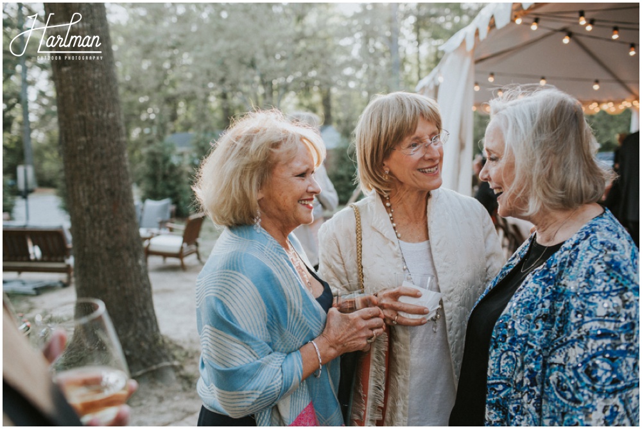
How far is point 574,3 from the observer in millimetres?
4566

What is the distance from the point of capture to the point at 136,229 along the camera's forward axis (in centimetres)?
384

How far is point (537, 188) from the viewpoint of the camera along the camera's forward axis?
4.64 ft

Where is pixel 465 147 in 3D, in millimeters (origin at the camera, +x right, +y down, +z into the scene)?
(1266, -592, 3826)

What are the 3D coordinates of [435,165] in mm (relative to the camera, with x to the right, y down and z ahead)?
(504, -215, 1916)

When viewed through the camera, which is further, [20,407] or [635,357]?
[635,357]

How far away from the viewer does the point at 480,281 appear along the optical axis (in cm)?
192

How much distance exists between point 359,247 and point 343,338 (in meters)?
0.48

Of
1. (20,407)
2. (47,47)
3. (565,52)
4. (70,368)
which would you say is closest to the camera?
(20,407)

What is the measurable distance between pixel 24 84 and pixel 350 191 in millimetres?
10768

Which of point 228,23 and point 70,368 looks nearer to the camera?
point 70,368

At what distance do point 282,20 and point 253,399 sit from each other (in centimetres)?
1722

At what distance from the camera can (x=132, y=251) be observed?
379 cm

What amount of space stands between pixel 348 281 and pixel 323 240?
0.21 m

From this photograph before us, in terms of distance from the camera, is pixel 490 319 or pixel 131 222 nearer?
pixel 490 319

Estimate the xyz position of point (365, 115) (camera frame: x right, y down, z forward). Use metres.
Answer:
(0.20, -0.46, 1.99)

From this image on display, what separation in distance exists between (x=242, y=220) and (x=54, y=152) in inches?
869

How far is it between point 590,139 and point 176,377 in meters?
3.88

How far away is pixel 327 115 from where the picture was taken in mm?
23406

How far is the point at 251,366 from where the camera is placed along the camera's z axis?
4.51ft

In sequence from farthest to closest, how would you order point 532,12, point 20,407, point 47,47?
1. point 532,12
2. point 47,47
3. point 20,407

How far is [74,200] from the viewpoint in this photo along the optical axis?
3.61m

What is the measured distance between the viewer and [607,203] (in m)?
5.23
